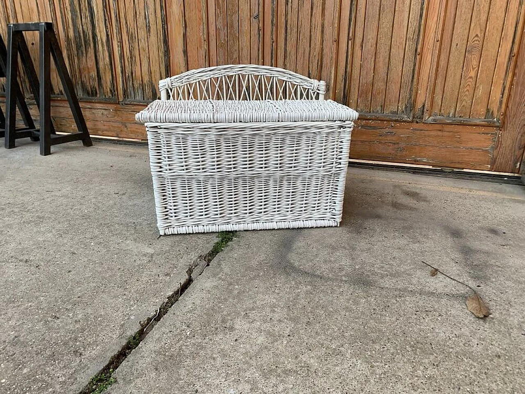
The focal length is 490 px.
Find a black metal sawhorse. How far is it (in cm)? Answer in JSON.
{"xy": [39, 88], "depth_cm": 273.6}
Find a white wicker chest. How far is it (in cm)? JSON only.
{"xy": [246, 150], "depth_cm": 158.6}
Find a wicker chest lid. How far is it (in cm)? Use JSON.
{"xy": [244, 111], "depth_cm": 158.3}
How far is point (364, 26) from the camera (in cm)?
214.5
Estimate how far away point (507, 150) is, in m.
2.132
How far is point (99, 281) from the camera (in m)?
1.414
